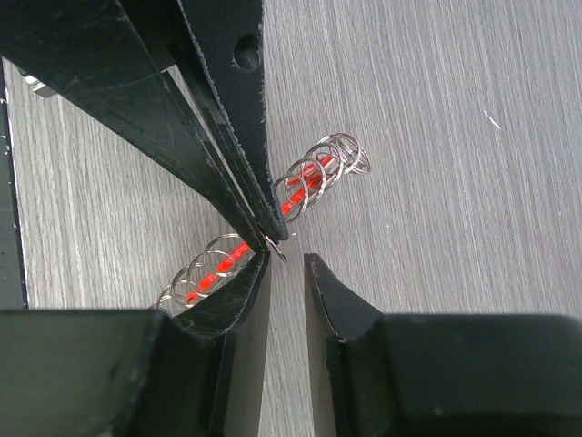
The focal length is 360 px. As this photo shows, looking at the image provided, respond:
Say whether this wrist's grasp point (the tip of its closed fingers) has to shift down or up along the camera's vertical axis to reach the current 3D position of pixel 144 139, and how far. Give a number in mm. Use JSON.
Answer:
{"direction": "up", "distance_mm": 37}

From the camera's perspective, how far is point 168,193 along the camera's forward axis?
0.239 m

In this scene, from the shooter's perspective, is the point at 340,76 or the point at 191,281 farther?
the point at 340,76

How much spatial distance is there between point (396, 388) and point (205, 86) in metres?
0.079

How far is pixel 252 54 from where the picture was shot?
0.086 meters

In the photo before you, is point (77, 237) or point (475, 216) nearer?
point (77, 237)

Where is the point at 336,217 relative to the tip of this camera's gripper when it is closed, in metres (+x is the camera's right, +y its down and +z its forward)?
(0.036, -0.019, 0.122)

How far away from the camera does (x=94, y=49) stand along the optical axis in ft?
0.212

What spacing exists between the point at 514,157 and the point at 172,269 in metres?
0.310

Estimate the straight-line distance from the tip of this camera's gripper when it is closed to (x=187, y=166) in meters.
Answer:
0.065

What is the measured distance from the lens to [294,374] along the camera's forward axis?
9.93 inches

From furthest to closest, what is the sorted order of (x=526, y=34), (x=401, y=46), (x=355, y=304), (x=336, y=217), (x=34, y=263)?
(x=526, y=34) → (x=401, y=46) → (x=336, y=217) → (x=34, y=263) → (x=355, y=304)

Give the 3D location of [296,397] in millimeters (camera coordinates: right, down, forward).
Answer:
(3, 127, 252)

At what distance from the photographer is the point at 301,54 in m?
0.274

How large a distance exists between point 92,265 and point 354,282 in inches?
7.11

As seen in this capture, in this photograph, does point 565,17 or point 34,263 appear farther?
point 565,17

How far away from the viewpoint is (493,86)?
323 millimetres

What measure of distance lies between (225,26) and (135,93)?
24mm

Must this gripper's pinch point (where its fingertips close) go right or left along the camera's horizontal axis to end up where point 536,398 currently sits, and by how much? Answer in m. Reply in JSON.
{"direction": "right", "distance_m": 0.023}

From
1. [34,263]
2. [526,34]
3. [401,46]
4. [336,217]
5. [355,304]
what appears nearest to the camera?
[355,304]

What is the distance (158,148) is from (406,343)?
8.0 cm

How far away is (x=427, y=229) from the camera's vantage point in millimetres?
292

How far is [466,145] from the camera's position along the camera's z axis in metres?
0.310

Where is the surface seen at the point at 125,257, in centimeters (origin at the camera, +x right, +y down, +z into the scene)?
(-10.7, 2.5, 22.9)

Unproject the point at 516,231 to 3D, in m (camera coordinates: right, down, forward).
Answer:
(0.201, 0.012, 0.317)

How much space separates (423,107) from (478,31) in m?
0.101

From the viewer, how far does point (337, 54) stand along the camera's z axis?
28.3 centimetres
